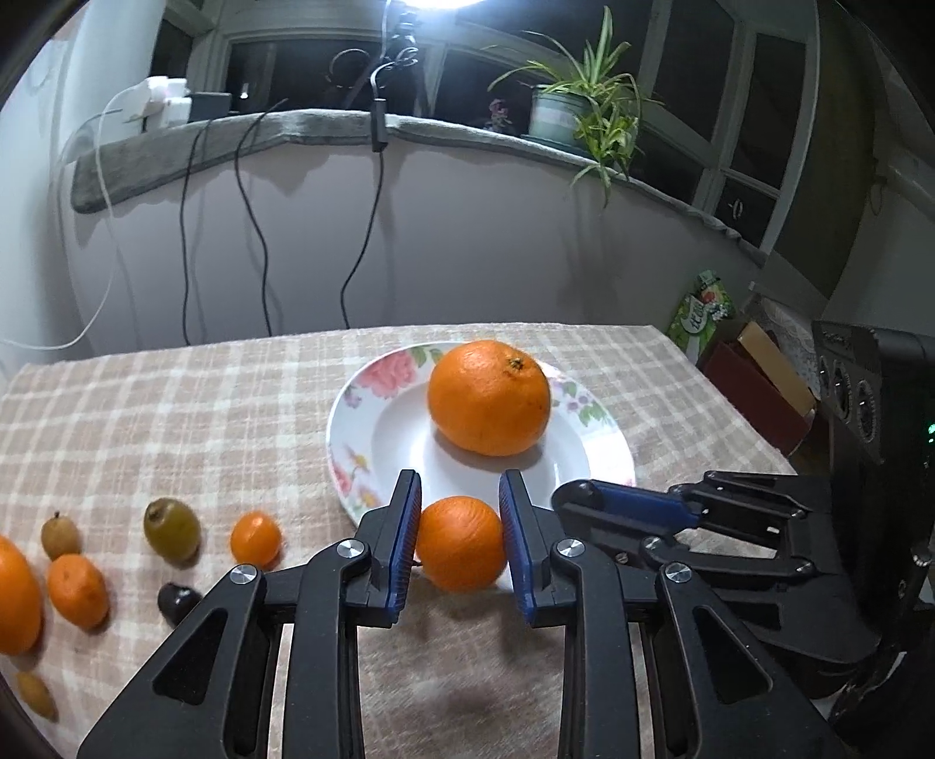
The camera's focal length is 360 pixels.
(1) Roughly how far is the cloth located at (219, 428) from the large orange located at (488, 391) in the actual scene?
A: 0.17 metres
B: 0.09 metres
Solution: A
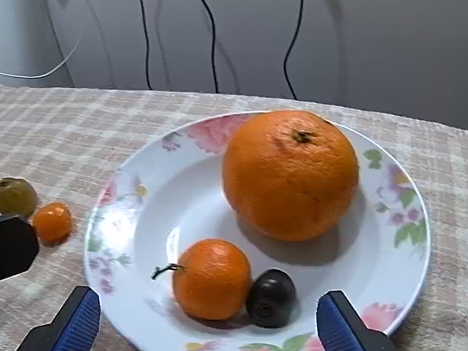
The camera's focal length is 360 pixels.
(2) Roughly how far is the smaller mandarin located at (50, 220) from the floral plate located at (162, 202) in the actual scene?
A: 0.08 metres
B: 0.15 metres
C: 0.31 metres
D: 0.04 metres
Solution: A
